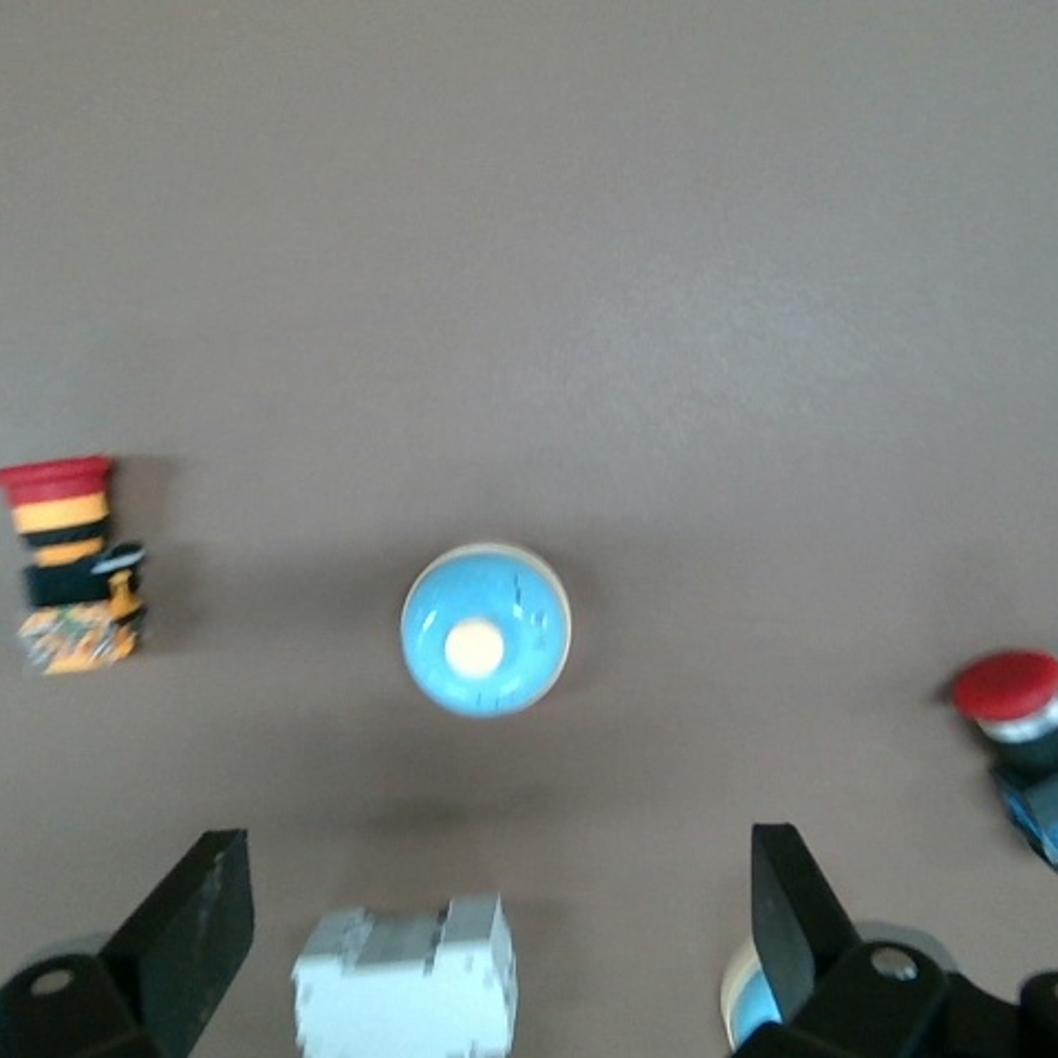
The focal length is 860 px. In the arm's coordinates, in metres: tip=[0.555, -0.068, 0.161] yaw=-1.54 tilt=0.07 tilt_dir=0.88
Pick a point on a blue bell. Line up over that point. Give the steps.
Blue bell: pixel (483, 633)
Spot straight below the gripper: (541, 674)
Gap right in the picture ≈ -0.020 m
Gap up in the picture ≈ 0.016 m
Picture right, in the arm's axes = (cos(yaw), sin(yaw)) = (cos(-1.54), sin(-1.54)) = (0.031, -1.000)
Picture up, in the arm's axes = (-sin(yaw), cos(yaw)) = (1.000, 0.031)
Move = gap right × picture right + gap up × picture up = -0.020 × (0.031, -1.000) + 0.016 × (1.000, 0.031) = (0.015, 0.020) m
New position = tip + move = (0.555, -0.068) + (0.015, 0.020) = (0.570, -0.048) m
Length of the move = √(0.015² + 0.020²) = 0.025 m
Already lined up (within 0.02 m)? 0.025 ≥ 0.02, so no
